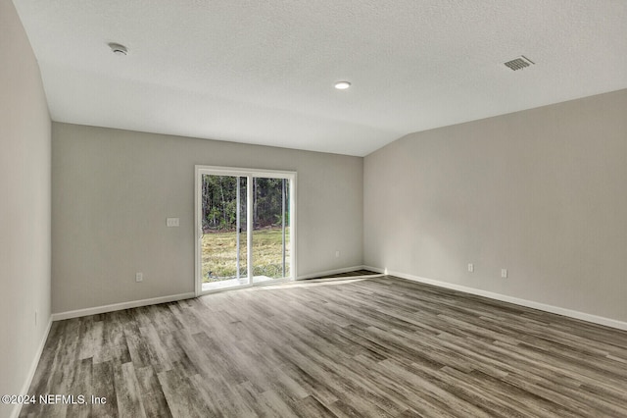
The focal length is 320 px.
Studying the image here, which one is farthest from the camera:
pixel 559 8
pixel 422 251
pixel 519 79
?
pixel 422 251

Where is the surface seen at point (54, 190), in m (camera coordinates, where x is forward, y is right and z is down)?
(3.95, -3.24, -0.23)

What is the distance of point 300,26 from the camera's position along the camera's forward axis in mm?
2414

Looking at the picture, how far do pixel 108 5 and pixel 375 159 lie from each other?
5.38m

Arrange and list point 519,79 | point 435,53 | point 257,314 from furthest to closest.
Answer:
point 257,314
point 519,79
point 435,53

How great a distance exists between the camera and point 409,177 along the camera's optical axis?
19.8 feet

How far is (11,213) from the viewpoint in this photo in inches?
79.7

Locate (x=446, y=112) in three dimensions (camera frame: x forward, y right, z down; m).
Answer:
(4.64, 1.95, -1.42)

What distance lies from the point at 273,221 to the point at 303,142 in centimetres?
154

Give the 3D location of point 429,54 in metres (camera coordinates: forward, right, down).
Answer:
(2.85, 1.05, -1.39)

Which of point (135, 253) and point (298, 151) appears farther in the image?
point (298, 151)

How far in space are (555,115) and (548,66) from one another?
1408 millimetres

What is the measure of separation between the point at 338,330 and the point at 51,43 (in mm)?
3812

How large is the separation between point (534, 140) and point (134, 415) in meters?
5.37

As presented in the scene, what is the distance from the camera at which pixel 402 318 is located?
13.1 ft

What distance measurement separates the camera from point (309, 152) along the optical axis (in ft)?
20.6

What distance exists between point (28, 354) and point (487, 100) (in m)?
5.48

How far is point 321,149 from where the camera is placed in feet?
20.6

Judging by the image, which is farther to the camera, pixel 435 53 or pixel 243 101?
pixel 243 101

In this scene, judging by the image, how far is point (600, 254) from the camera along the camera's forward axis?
3840mm

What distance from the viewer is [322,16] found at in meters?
2.27

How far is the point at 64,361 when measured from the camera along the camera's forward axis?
9.53 feet

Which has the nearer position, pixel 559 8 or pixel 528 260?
pixel 559 8
